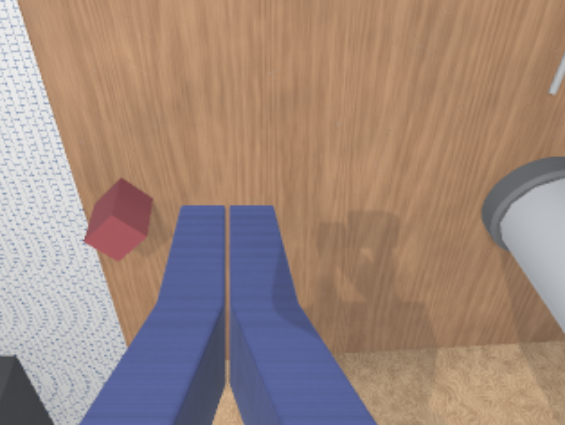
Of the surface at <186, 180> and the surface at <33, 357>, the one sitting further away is the surface at <33, 357>.
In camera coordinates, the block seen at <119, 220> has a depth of 338 mm.
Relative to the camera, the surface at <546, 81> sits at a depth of 357 mm.
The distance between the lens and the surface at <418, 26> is 317 mm.
